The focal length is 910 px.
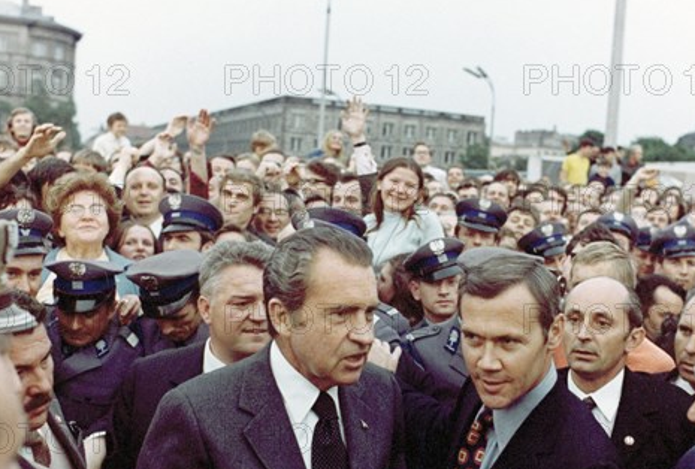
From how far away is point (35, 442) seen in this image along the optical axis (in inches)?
106

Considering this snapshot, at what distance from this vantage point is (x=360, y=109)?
8.07 meters

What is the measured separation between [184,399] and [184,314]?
1491mm

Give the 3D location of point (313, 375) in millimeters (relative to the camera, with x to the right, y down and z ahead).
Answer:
(-103, 424, 2735)

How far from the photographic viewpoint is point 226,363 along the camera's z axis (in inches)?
137

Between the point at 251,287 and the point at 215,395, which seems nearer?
the point at 215,395

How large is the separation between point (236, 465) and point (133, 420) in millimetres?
958

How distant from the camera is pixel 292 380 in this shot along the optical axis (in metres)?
2.74

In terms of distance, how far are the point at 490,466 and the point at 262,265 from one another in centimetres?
136

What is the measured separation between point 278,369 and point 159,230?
3421 mm

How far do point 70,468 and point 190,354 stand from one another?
0.82 m

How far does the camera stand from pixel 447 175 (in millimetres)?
12868

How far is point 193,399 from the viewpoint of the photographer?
2.62m

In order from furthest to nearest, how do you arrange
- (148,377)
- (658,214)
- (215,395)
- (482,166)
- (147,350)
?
(482,166) > (658,214) > (147,350) > (148,377) > (215,395)

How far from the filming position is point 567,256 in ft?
19.9

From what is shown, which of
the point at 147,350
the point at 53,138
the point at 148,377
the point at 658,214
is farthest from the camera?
the point at 658,214

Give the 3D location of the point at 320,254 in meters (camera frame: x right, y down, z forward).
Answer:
(-0.08, 0.06, 2.80)

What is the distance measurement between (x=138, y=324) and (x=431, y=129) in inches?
700

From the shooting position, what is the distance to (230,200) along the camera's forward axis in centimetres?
607

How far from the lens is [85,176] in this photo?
4935 millimetres

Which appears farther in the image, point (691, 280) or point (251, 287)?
point (691, 280)

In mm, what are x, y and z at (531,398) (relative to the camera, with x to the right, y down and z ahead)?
(561, 499, 2763)

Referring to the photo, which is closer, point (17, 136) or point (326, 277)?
point (326, 277)
